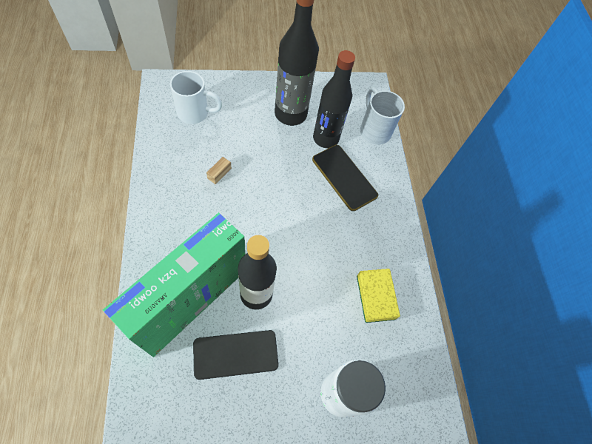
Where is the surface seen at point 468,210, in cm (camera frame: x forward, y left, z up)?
(137.2, -55.4, 3.7)

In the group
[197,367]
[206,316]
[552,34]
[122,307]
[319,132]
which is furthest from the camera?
[552,34]

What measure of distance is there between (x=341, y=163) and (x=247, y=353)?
1.438 ft

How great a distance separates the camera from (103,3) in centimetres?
175.6

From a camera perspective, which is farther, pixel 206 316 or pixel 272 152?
pixel 272 152

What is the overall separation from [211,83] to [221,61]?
106.0 cm

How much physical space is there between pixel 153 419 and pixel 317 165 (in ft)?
1.852

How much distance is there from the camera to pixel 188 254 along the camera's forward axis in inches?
24.95

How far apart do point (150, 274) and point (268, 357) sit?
9.92 inches

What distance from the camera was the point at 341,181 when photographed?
897 mm

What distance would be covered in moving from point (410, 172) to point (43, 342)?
1.478 meters

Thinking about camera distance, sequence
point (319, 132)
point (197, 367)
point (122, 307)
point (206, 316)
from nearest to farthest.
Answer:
point (122, 307) < point (197, 367) < point (206, 316) < point (319, 132)

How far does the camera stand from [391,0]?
7.399 feet

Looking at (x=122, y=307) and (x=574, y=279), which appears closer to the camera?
(x=122, y=307)

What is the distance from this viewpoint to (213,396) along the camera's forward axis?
0.701m

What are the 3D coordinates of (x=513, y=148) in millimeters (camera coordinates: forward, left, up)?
(1133, -578, 196)

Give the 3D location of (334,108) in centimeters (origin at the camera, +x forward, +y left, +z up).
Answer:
(82.5, -7.4, 22.0)

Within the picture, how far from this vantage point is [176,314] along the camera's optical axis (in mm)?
656

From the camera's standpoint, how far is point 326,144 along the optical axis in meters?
0.929

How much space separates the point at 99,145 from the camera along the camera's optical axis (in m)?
1.698

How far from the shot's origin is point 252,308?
0.767 metres

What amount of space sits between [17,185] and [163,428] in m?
1.319
